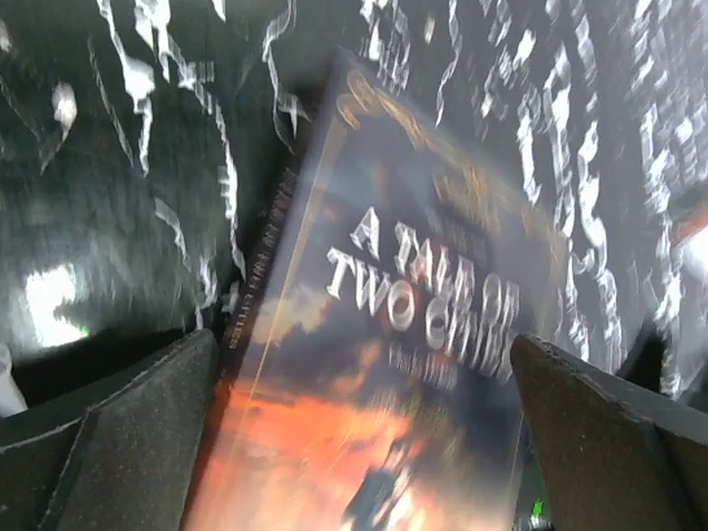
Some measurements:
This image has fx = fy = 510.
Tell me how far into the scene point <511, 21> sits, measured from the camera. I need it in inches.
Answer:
I'd say 10.7 in.
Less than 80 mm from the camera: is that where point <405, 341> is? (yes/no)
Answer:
No.
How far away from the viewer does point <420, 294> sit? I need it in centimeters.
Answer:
Roughly 19.1 cm from the viewpoint.
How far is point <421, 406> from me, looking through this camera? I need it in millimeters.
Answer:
Somewhere near 186 mm.
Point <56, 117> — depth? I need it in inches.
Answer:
Roughly 5.2 in.
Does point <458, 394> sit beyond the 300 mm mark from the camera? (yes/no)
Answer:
No.
